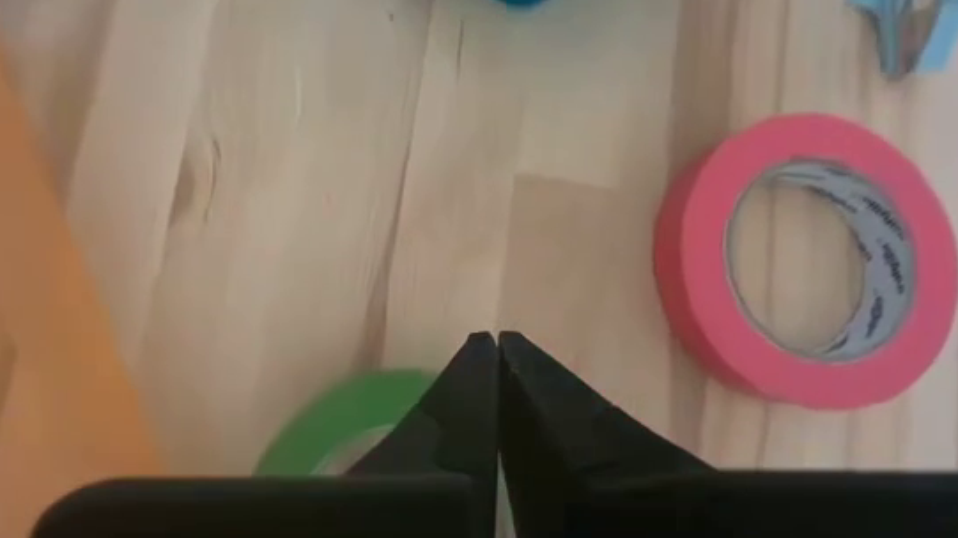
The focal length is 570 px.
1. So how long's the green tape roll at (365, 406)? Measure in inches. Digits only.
3
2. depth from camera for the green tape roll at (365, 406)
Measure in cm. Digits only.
22
